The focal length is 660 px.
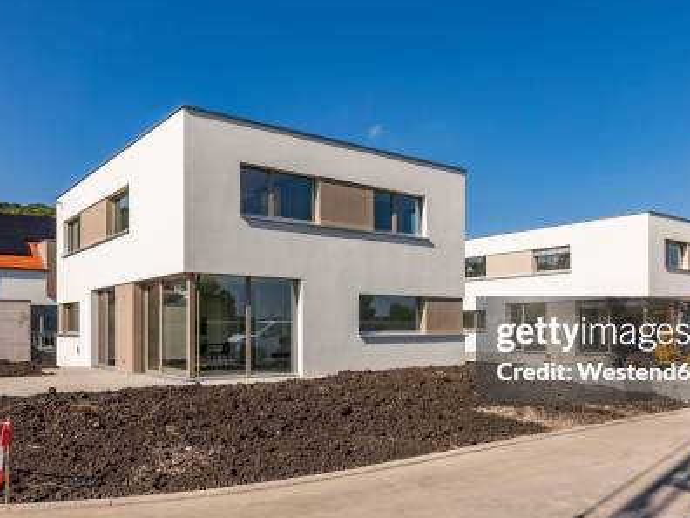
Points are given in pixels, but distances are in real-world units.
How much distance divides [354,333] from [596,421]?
6986 mm

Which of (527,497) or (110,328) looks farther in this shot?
(110,328)

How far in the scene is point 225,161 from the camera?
1440 centimetres

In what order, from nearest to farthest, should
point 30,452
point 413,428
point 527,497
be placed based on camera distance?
point 527,497, point 30,452, point 413,428

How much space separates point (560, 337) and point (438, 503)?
19.0m

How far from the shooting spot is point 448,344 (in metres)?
18.6

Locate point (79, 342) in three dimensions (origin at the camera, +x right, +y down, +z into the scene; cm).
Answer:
(-803, 253, 2035)

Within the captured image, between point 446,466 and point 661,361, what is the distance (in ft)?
45.7

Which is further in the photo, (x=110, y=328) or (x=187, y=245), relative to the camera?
(x=110, y=328)

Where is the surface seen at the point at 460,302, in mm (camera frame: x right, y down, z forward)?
(3409, 1278, 19109)

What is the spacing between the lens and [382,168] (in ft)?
57.5

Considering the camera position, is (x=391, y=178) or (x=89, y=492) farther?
(x=391, y=178)

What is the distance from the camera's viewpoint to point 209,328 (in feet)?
46.2

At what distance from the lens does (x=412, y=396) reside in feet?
38.9

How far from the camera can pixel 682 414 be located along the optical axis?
1159 centimetres

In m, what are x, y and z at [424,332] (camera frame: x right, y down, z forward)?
(2.20, 2.03, 18.08)

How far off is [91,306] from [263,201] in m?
7.52

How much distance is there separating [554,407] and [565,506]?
20.0ft

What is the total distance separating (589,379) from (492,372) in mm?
2532

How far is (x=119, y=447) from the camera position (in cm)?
790

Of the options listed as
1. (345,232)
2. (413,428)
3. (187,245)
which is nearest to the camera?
(413,428)

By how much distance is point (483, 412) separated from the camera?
1099cm

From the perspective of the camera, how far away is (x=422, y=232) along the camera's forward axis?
18.5 metres
